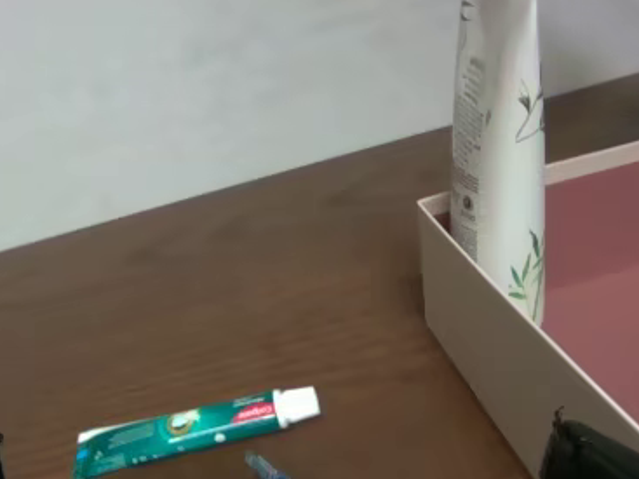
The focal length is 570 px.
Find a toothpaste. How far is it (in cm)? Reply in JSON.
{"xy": [115, 446], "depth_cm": 32.3}
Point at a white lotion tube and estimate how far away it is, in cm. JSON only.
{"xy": [498, 94], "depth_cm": 23.5}
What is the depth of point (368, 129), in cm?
62.7
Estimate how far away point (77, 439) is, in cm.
34.6
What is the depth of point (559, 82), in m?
0.650
